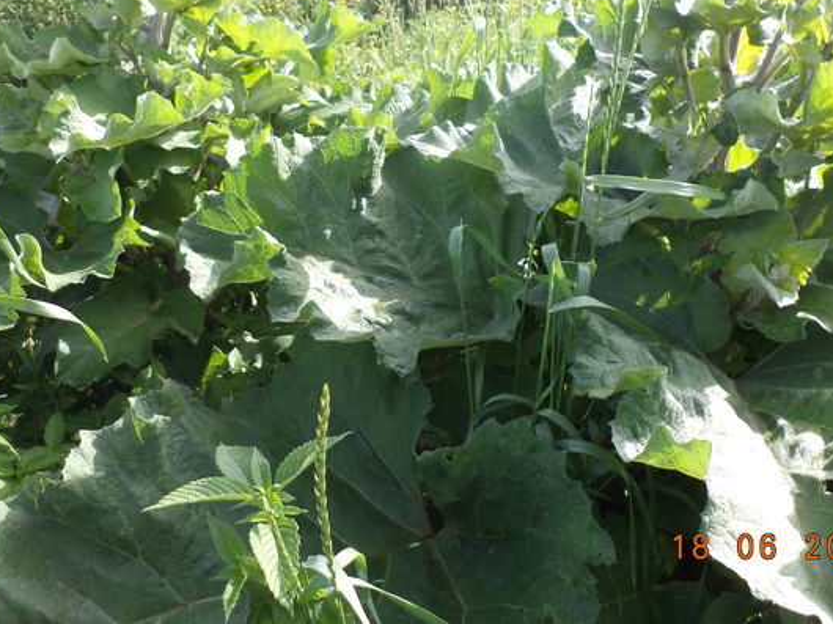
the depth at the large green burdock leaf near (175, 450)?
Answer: about 1035 mm
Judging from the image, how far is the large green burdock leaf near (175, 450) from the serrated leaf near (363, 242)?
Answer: about 274 mm
